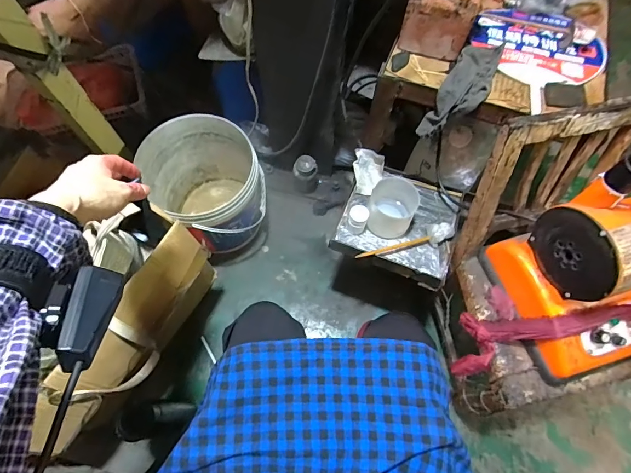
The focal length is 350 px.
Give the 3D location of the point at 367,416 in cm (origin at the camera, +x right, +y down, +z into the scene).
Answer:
(5.8, 20.1, 39.3)

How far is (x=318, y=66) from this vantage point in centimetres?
70.4

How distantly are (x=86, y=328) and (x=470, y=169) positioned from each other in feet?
2.43

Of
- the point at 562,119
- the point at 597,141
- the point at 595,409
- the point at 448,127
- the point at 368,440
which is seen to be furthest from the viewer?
the point at 595,409

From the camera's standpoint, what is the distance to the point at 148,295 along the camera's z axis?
1.982ft

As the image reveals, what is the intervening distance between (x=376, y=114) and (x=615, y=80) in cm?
147.8

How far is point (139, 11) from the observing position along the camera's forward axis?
1135 mm

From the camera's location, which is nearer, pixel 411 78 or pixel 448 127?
pixel 411 78

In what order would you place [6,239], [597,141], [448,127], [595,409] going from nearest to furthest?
[6,239] < [597,141] < [448,127] < [595,409]

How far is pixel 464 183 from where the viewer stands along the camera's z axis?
0.77 m

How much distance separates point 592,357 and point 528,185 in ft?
0.94

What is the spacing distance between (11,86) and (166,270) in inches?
40.32

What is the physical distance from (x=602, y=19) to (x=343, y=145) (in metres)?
0.60

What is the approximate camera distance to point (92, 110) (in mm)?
750

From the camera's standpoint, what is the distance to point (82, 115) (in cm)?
72.8

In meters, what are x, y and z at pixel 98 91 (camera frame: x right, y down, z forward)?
(-0.671, -0.450, 1.094)

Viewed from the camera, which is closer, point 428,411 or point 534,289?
point 428,411

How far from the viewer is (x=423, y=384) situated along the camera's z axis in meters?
0.39

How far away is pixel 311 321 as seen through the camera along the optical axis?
912 millimetres

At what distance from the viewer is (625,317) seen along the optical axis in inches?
22.06

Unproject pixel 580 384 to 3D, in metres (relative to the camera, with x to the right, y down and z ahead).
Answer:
(0.437, 0.243, 0.582)

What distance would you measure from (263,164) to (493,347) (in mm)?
775
